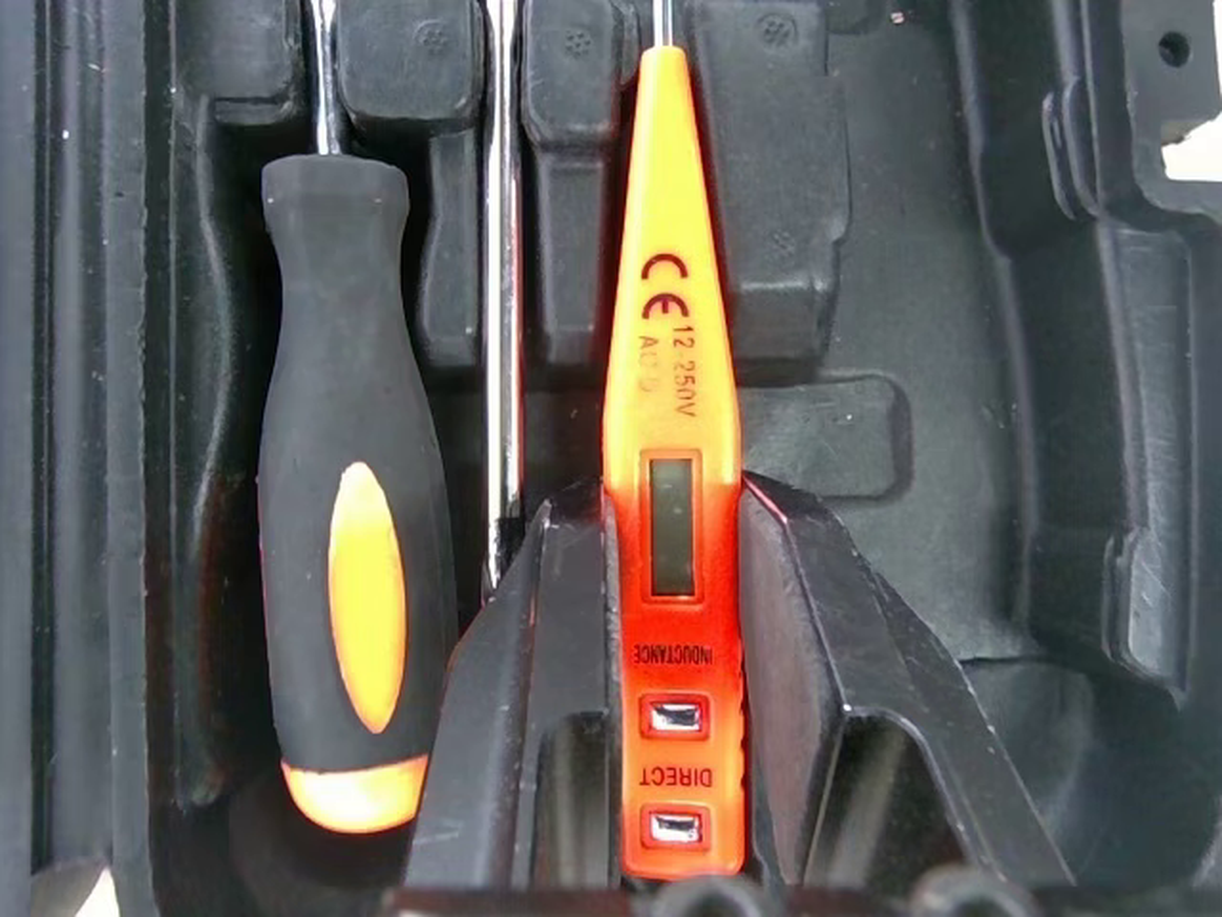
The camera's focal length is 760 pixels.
The real width of the black-orange handle is roughly 0.021 meters.
A string stretched from the small orange screwdriver to the black-orange handle would measure 0.045 meters.
From where the picture was taken, the small orange screwdriver is about 0.092 meters away.
